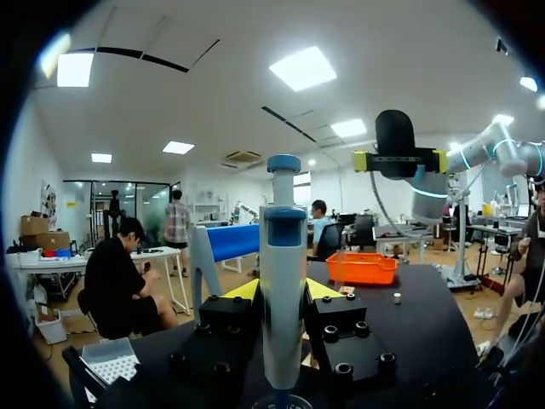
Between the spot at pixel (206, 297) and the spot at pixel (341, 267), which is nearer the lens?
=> It's the spot at pixel (341, 267).
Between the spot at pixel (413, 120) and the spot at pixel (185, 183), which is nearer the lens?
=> It's the spot at pixel (413, 120).
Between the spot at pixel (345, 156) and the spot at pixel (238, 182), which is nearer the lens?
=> It's the spot at pixel (345, 156).
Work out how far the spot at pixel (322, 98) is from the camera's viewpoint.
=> I'd estimate 7.0 ft.
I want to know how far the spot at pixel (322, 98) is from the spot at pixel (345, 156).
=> Around 8.8 ft.
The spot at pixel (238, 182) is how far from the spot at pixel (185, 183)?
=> About 6.2 ft apart.
